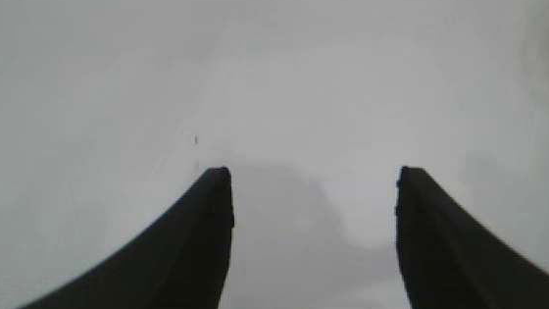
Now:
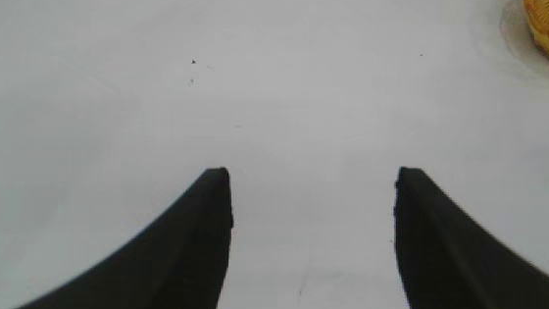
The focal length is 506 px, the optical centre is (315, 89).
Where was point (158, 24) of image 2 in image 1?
[149, 90]
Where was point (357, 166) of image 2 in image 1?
[387, 263]
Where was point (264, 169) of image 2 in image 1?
[288, 275]
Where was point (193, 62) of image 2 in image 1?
[196, 141]
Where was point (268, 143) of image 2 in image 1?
[289, 242]
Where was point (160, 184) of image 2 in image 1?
hidden
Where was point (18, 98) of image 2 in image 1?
[22, 210]
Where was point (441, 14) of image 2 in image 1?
[486, 32]
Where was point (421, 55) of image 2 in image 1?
[459, 100]
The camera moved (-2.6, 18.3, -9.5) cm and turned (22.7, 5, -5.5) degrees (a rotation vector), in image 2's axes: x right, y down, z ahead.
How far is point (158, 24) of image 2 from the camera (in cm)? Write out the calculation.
In image 1: (149, 90)
Lens distortion: small
Without the rotation = (149, 90) rotated by (-22.7, -5, 5.5) degrees = (73, 284)
Parallax in y = 284 - 24 = 260 px
Pixels from centre = 284 - 89 = 195 px
Depth = (focal length * move down - pixels from centre * move ahead) / parallax = (506 * 18.3 - 195 * (-9.5)) / 260 = (9259.8 - (-1852.5)) / 260 = 11112.3 / 260 = 42.7 cm
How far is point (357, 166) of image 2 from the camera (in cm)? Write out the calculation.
In image 1: (387, 263)
Lens distortion: small
Without the rotation = (387, 263) rotated by (-22.7, -5, 5.5) degrees = (322, 542)
Parallax in y = 542 - 166 = 376 px
Pixels from centre = 542 - 89 = 453 px
Depth = (focal length * move down - pixels from centre * move ahead) / parallax = (506 * 18.3 - 453 * (-9.5)) / 376 = (9259.8 - (-4303.5)) / 376 = 13563.3 / 376 = 36.1 cm
